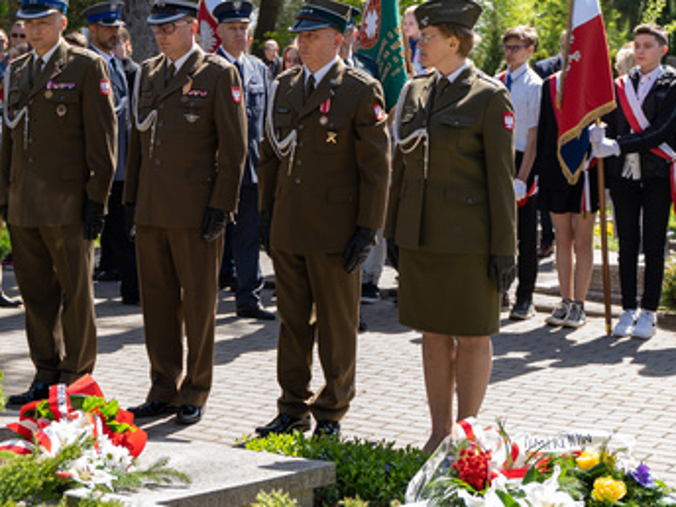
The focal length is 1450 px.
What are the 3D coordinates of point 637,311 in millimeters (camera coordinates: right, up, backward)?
(2292, -435, -11588)

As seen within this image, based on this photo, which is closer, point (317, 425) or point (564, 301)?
point (317, 425)

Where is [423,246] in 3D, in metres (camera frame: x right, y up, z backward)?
(0.39, 0.03, -6.79)

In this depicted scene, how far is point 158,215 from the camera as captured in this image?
25.4 ft

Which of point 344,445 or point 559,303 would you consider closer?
point 344,445

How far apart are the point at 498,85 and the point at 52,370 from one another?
304 centimetres

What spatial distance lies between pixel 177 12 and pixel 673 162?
15.8 ft

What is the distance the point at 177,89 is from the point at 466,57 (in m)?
1.76

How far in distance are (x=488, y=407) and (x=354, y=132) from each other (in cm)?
204

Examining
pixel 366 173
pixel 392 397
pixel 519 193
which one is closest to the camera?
pixel 366 173

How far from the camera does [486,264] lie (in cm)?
672

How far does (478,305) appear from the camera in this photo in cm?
671

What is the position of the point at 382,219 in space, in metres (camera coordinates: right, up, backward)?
(0.21, 0.17, -7.22)

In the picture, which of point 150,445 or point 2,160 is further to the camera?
point 2,160

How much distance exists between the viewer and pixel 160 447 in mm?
5913

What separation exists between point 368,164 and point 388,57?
495 cm

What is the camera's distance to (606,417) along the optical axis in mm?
8324

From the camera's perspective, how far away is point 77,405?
19.0ft

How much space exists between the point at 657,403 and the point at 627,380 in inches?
29.6

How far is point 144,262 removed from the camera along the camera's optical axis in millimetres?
7968

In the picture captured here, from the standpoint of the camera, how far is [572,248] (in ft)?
39.3

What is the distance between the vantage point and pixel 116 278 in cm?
1335

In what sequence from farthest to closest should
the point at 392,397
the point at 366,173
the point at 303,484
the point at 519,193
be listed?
the point at 519,193 > the point at 392,397 > the point at 366,173 > the point at 303,484
